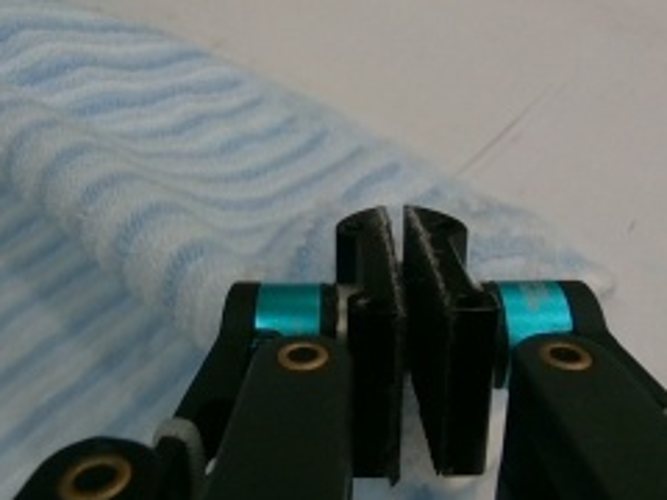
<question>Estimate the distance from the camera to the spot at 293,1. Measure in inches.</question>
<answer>12.6 in</answer>
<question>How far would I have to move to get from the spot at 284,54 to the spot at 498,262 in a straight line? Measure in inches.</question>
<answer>6.1 in</answer>
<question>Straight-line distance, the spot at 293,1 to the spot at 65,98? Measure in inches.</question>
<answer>5.7 in</answer>
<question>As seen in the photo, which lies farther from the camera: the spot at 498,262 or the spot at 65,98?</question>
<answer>The spot at 65,98</answer>
